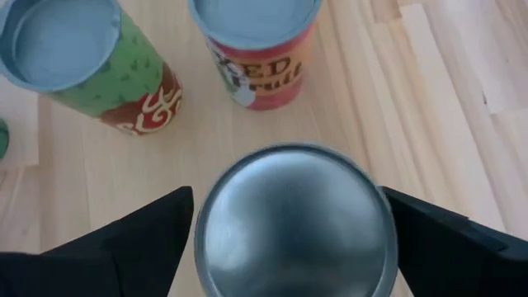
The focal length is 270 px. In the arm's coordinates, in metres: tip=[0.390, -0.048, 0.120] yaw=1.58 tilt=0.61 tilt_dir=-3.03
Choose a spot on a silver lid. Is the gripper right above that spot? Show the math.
Silver lid: at (294, 219)
Going straight down, the gripper lands at: (288, 195)
Gap right in the picture: about 0.002 m
Gap up in the picture: about -0.009 m
Picture right, in the arm's axes = (cos(yaw), sin(yaw)) = (cos(1.58), sin(1.58)) = (-0.009, 1.000)
Picture up, in the arm's axes = (-sin(yaw), cos(yaw)) = (-1.000, -0.009)
Move = gap right * picture right + gap up * picture up = 0.002 * (-0.009, 1.000) + (-0.009) * (-1.000, -0.009) = (0.009, 0.002) m
Goal = tip + move = (0.390, -0.048) + (0.009, 0.002) = (0.399, -0.046) m
Distance to move = sqrt(0.009^2 + 0.002^2) = 0.009 m
Lined up (within 0.02 m)? 0.009 < 0.02, so yes
